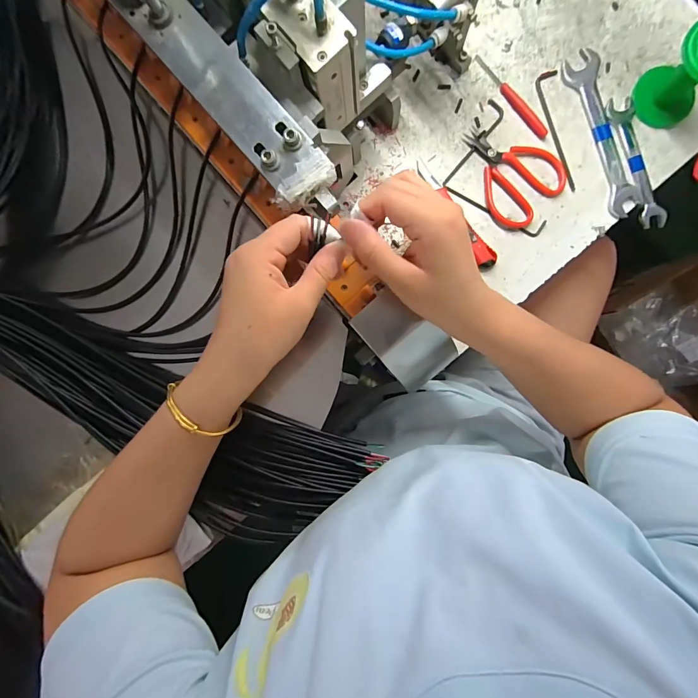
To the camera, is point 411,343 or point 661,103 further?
point 661,103

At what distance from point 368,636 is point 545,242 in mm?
437

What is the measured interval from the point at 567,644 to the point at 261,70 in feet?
1.35

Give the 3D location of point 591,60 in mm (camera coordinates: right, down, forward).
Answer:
(285, -338, 421)

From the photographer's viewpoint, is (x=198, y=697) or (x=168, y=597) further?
(x=168, y=597)

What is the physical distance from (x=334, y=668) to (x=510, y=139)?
0.52 meters

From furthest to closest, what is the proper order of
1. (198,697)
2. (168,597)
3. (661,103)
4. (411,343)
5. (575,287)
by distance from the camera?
(575,287), (661,103), (411,343), (168,597), (198,697)

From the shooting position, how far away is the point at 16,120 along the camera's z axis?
0.33 metres

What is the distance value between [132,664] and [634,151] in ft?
2.16

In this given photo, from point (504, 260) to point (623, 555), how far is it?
1.104 ft

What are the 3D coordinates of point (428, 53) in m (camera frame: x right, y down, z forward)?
(0.096, -0.356, 0.433)

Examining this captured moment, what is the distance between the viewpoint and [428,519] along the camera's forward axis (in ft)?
0.76

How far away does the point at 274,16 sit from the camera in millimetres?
259

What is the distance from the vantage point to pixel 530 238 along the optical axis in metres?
0.43

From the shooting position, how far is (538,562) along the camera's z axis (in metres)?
0.19

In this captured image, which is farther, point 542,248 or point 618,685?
point 542,248

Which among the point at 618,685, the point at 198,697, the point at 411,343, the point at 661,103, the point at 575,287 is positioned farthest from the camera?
the point at 575,287

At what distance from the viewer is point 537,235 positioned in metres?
0.43

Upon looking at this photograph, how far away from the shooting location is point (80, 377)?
12.47 inches

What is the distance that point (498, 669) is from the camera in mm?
163

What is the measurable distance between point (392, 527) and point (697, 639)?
5.61 inches

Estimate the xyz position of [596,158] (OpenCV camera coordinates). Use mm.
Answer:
(294, -227, 427)

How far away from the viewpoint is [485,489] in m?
0.23
